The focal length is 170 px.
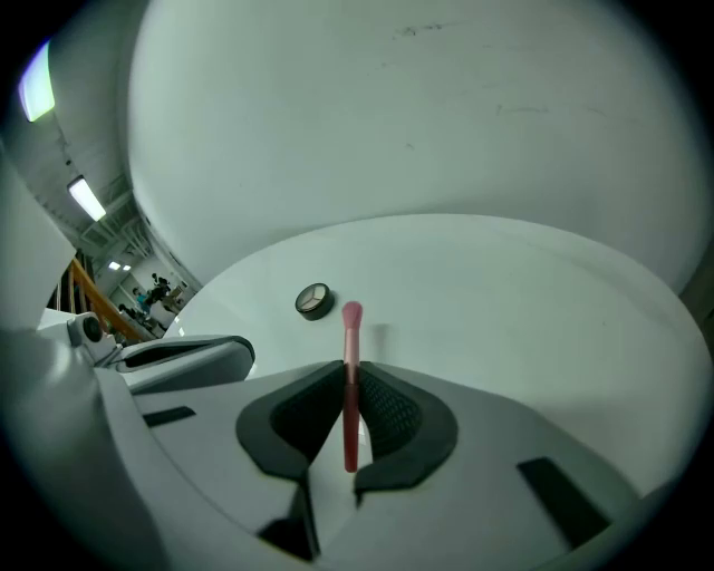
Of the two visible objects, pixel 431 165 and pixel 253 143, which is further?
pixel 253 143

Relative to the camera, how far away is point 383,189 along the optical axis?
311 mm

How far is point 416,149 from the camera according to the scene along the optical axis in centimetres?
23.6

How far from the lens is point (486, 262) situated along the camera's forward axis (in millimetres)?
165

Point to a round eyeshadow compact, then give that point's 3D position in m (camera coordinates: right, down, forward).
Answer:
(312,299), at (-0.051, 0.025, 0.203)

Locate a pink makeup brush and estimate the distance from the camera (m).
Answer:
(351, 336), 0.122 m

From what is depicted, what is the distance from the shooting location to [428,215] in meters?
0.287

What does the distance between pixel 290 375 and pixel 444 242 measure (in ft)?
0.772

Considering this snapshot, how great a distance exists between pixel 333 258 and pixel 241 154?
427 mm

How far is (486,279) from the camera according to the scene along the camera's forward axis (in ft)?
0.494

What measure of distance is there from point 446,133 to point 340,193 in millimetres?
240

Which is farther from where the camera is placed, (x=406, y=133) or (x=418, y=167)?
(x=418, y=167)

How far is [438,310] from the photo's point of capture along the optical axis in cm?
14.9

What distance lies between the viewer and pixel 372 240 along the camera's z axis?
0.289 metres

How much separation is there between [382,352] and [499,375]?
3.75 inches

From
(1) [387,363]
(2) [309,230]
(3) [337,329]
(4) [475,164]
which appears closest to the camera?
(1) [387,363]

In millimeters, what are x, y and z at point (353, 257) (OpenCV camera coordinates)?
(-2, -37, 270)

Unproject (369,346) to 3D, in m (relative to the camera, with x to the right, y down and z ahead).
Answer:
(0.014, 0.062, 0.149)

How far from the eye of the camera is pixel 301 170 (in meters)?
0.343
